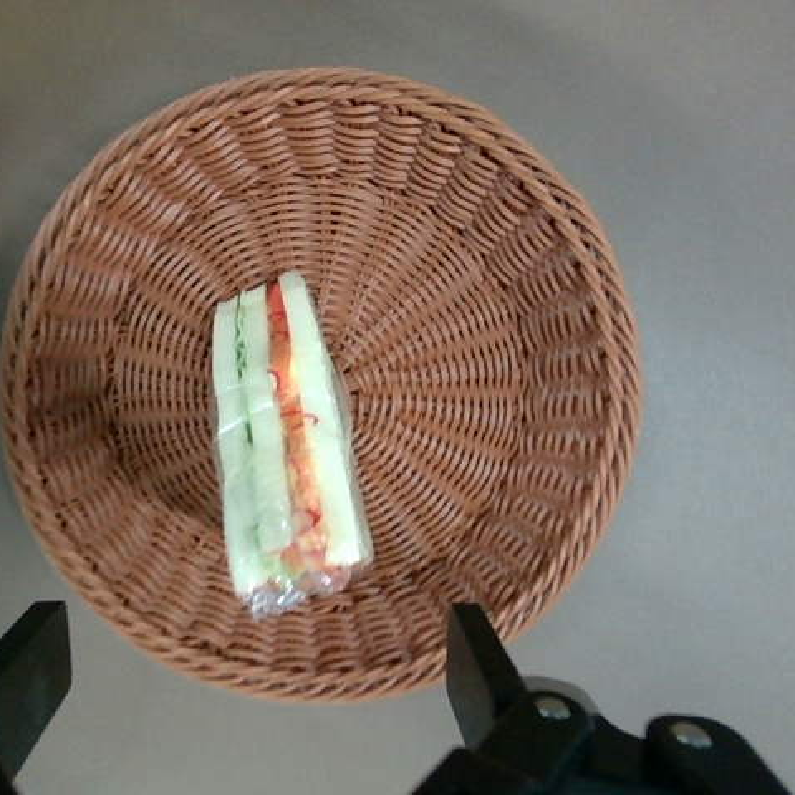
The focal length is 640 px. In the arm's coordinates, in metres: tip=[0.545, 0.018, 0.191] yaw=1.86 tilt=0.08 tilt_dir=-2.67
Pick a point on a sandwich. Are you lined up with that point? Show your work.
Sandwich: pixel (282, 444)
Spot straight below the gripper: (278, 536)
Gap right in the image ≈ 0.000 m
Gap up in the image ≈ 0.029 m
Image right, in the arm's axes = (cos(yaw), sin(yaw)) = (cos(1.86), sin(1.86)) = (-0.285, 0.958)
Image up, in the arm's axes = (-sin(yaw), cos(yaw)) = (-0.958, -0.285)
Move = gap right × image right + gap up × image up = 0.000 × (-0.285, 0.958) + 0.029 × (-0.958, -0.285) = (-0.028, -0.008) m
Target = tip + move = (0.545, 0.018) + (-0.028, -0.008) = (0.517, 0.010) m
Length of the move = √((-0.028)² + (-0.008)²) = 0.029 m
Lined up (within 0.02 m)? 0.029 ≥ 0.02, so no
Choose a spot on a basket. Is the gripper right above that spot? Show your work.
Basket: pixel (505, 298)
Spot straight below the gripper: (278, 536)
Gap right in the image ≈ 0.111 m
Gap up in the image ≈ 0.090 m
Image right, in the arm's axes = (cos(yaw), sin(yaw)) = (cos(1.86), sin(1.86)) = (-0.285, 0.958)
Image up, in the arm's axes = (-sin(yaw), cos(yaw)) = (-0.958, -0.285)
Move = gap right × image right + gap up × image up = 0.111 × (-0.285, 0.958) + 0.090 × (-0.958, -0.285) = (-0.118, 0.081) m
Target = tip + move = (0.545, 0.018) + (-0.118, 0.081) = (0.427, 0.099) m
Length of the move = √((-0.118)² + 0.081²) = 0.143 m
Lined up (within 0.02 m)? 0.143 ≥ 0.02, so no
